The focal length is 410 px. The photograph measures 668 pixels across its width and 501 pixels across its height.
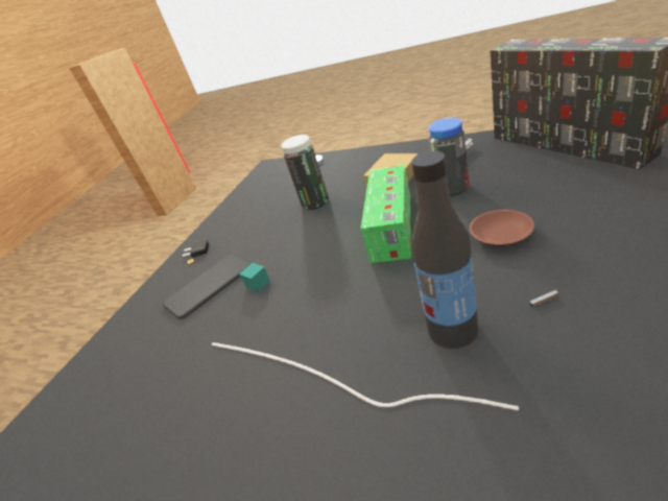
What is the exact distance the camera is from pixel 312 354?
535 millimetres

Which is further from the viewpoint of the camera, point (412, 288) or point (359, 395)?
point (412, 288)

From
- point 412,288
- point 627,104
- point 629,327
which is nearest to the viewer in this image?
point 629,327

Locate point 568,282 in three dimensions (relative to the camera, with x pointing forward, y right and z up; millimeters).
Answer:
(518, 296, -40)

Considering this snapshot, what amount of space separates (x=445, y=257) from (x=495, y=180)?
424 mm

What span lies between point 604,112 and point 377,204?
0.401 meters

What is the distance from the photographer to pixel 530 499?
0.342 metres

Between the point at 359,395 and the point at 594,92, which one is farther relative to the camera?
the point at 594,92

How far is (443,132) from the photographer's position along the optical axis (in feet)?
2.243

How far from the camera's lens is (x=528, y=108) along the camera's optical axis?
0.787 metres

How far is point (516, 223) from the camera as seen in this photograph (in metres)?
0.630

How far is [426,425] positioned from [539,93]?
64.0 centimetres

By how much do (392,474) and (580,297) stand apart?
305 mm

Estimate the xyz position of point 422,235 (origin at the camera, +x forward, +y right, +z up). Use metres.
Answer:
(0.410, 0.088, 0.015)

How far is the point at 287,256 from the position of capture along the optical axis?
0.740 metres

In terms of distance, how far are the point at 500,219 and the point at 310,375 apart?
38.0 cm

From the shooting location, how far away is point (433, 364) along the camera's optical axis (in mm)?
473

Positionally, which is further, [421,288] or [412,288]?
[412,288]

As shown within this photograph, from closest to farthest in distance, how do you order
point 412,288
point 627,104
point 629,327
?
point 629,327 < point 412,288 < point 627,104

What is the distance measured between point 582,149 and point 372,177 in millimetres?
379

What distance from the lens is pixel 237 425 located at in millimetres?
478

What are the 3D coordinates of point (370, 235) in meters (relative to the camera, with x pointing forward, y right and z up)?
(0.625, 0.055, 0.023)

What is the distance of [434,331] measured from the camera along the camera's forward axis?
48.1cm
